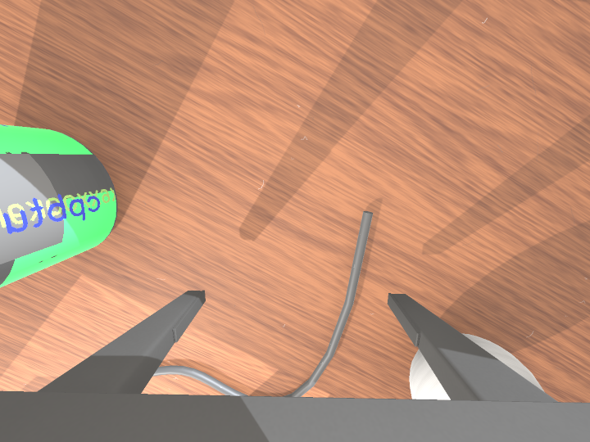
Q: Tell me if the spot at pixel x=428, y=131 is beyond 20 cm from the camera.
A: No.
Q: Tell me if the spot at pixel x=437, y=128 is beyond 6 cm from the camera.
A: Yes.
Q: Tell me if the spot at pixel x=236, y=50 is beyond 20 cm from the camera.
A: No.
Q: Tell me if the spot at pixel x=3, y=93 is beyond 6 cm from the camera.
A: Yes.
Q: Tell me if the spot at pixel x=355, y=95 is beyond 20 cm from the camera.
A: No.
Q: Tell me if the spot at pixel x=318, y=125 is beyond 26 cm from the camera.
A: No.
